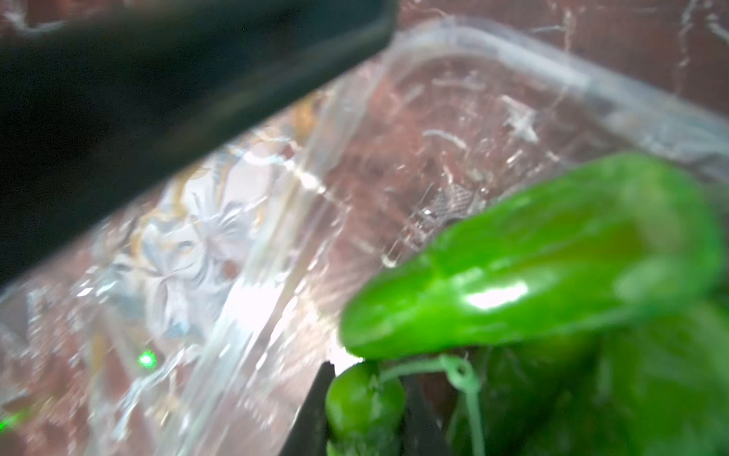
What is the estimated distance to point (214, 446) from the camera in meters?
0.138

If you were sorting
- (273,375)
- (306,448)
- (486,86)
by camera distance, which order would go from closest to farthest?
(306,448), (486,86), (273,375)

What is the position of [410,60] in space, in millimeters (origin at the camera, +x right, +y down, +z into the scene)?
(18, -61, 104)

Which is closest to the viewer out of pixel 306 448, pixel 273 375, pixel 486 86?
pixel 306 448

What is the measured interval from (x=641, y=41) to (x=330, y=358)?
0.501 ft

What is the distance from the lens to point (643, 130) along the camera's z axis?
85 mm

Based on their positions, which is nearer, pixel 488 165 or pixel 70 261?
pixel 488 165

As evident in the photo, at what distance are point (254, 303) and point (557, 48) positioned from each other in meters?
0.153

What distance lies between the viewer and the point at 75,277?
0.536 ft

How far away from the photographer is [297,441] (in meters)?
0.063

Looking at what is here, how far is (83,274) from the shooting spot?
0.161 metres

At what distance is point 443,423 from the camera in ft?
0.346

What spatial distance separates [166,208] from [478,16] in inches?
6.51

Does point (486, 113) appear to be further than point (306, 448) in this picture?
Yes

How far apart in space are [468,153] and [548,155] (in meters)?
0.026

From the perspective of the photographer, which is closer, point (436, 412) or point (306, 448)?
point (306, 448)

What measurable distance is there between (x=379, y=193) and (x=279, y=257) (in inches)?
2.11

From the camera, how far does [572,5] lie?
3.51 inches

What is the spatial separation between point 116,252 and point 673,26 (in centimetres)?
25.7

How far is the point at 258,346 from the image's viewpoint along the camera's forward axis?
0.421ft

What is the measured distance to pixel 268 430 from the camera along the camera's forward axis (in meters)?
0.128

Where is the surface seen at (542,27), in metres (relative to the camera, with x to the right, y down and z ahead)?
(0.062, -0.065, 0.092)

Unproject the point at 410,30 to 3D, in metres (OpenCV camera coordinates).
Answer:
(0.018, -0.072, 0.104)
